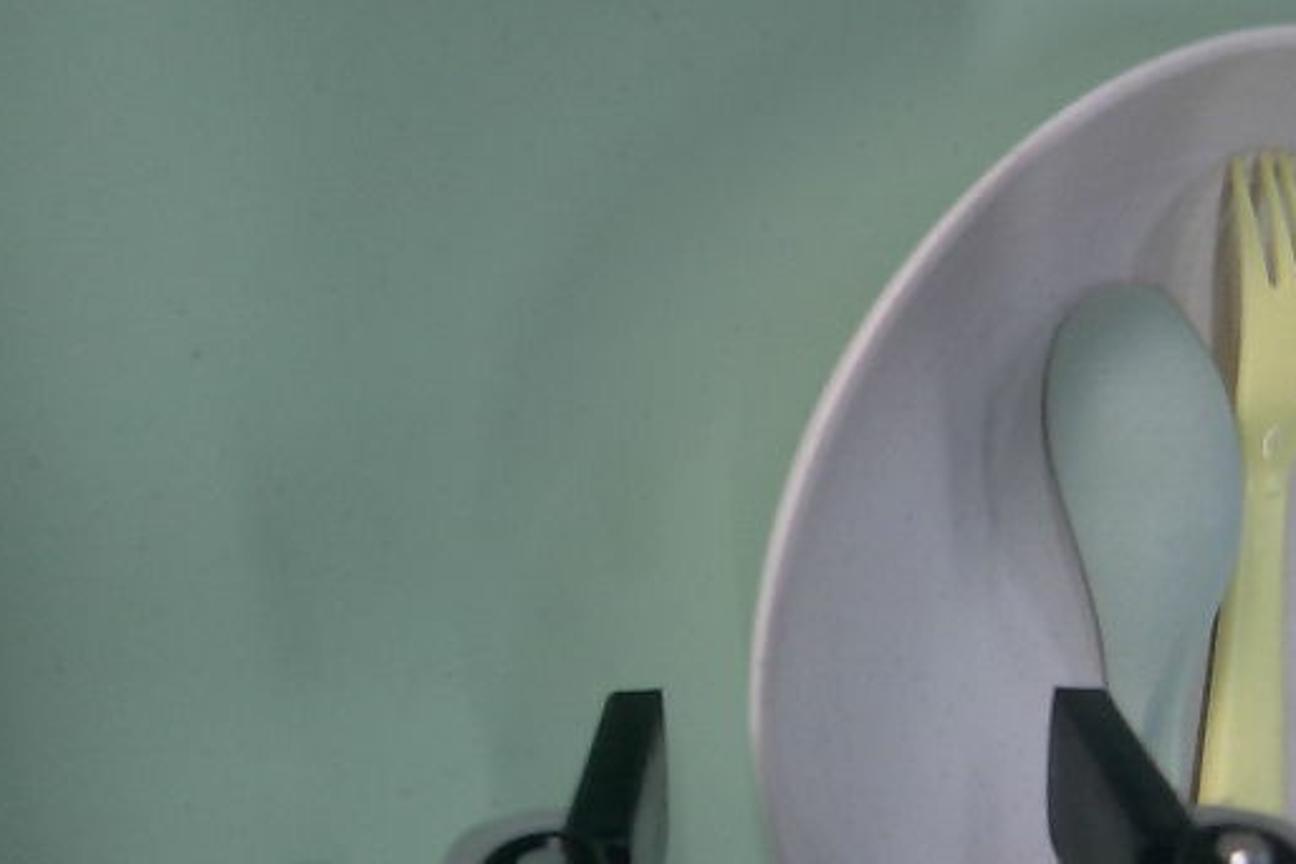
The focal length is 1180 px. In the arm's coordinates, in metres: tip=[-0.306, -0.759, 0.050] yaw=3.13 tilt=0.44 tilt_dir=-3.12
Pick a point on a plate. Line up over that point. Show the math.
Plate: at (925, 617)
Going straight down, the gripper lands at: (776, 693)
Gap right in the image ≈ 0.031 m
Gap up in the image ≈ 0.005 m
Image right, in the arm's axes = (cos(yaw), sin(yaw)) = (cos(3.13), sin(3.13)) = (-1.000, 0.012)
Image up, in the arm's axes = (-sin(yaw), cos(yaw)) = (-0.012, -1.000)
Move = gap right * image right + gap up * image up = 0.031 * (-1.000, 0.012) + 0.005 * (-0.012, -1.000) = (-0.031, -0.005) m
Target = tip + move = (-0.306, -0.759) + (-0.031, -0.005) = (-0.337, -0.764) m
Length of the move = sqrt((-0.031)^2 + (-0.005)^2) = 0.031 m
Already lined up (within 0.02 m)? 0.031 >= 0.02, so no
